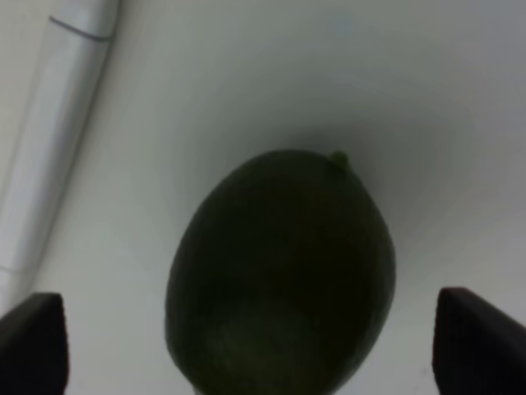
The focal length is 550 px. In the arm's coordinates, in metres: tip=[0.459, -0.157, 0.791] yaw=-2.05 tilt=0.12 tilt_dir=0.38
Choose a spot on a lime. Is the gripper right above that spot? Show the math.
Lime: pixel (280, 272)
Spot straight below the gripper: (255, 299)
Error right in the image ≈ 0.006 m
Error up in the image ≈ 0.005 m
Image right, in the arm's axes = (cos(yaw), sin(yaw)) = (cos(-2.05), sin(-2.05)) = (-0.461, -0.887)
Image up, in the arm's axes = (-sin(yaw), cos(yaw)) = (0.887, -0.461)
Move = error right × image right + error up × image up = 0.006 × (-0.461, -0.887) + 0.005 × (0.887, -0.461) = (0.002, -0.008) m
Target = tip + move = (0.459, -0.157) + (0.002, -0.008) = (0.461, -0.165) m
Length of the move = √(0.002² + (-0.008)²) = 0.008 m
Lined up (within 0.02 m)? 0.008 < 0.02, so yes
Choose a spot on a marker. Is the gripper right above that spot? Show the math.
Marker: pixel (46, 153)
Spot straight below the gripper: (255, 299)
Error right in the image ≈ -0.075 m
Error up in the image ≈ 0.016 m
Image right, in the arm's axes = (cos(yaw), sin(yaw)) = (cos(-2.05), sin(-2.05)) = (-0.461, -0.887)
Image up, in the arm's axes = (-sin(yaw), cos(yaw)) = (0.887, -0.461)
Move = error right × image right + error up × image up = -0.075 × (-0.461, -0.887) + 0.016 × (0.887, -0.461) = (0.049, 0.059) m
Target = tip + move = (0.459, -0.157) + (0.049, 0.059) = (0.508, -0.098) m
Length of the move = √(0.049² + 0.059²) = 0.077 m
Lined up (within 0.02 m)? 0.077 ≥ 0.02, so no
